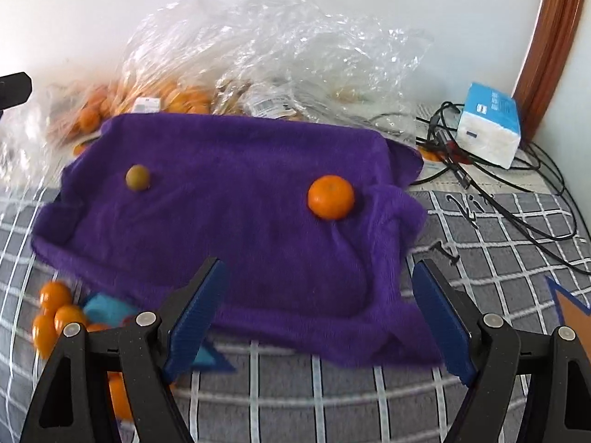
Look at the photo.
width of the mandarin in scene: 4.0 centimeters
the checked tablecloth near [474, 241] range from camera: 24.1 centimeters
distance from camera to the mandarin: 23.4 centimeters
